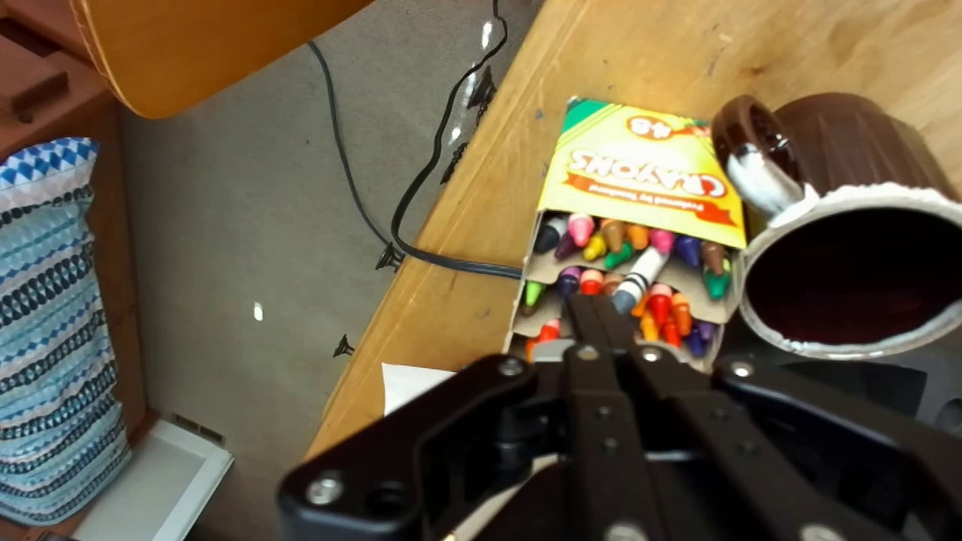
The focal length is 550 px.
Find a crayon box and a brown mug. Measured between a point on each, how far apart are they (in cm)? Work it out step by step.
Crayon box: at (636, 173), depth ≈ 21.4 cm
Brown mug: at (853, 264), depth ≈ 21.0 cm
Offset in the image plane ≈ 8.9 cm
Depth offset = 21.4 − 21.0 = 0.4 cm
Straight-line distance = √(offset in the image plane² + depth offset²) = √(8.9² + 0.4²) = 8.9 cm
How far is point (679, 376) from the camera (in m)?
0.120
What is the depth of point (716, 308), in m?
0.189
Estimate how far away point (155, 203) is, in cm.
162.6
